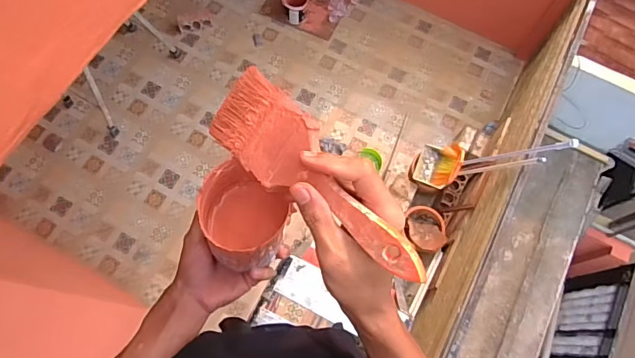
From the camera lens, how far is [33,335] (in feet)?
4.121

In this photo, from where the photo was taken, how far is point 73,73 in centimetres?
25.9

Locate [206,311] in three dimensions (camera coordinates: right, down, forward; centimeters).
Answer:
(-12.2, 14.6, 50.2)

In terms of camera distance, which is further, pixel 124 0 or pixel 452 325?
pixel 452 325

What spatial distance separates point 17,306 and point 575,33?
2.616 meters

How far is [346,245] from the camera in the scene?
323 millimetres

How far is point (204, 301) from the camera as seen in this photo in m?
0.502

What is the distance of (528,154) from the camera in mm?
2109

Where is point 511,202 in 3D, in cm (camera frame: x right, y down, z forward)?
(92.4, 10.9, 216.8)

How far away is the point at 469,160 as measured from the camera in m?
2.705

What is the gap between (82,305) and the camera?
1424mm

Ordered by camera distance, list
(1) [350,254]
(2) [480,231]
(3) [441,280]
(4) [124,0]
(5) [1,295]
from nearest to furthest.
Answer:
(4) [124,0]
(1) [350,254]
(5) [1,295]
(2) [480,231]
(3) [441,280]

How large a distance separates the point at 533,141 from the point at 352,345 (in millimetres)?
1985

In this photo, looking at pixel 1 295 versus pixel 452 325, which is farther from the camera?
pixel 452 325

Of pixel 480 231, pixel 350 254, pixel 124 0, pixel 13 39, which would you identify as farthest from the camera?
pixel 480 231

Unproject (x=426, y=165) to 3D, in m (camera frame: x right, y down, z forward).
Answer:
(0.666, -0.084, 2.791)

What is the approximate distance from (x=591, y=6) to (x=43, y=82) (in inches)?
108.02

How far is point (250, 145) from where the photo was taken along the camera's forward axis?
0.351 meters

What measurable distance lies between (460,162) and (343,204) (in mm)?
2512

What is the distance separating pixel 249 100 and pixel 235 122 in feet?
0.067

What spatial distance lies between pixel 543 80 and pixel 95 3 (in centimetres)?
261.6

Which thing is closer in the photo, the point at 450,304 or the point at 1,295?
the point at 1,295

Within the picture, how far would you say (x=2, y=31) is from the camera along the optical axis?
0.673ft
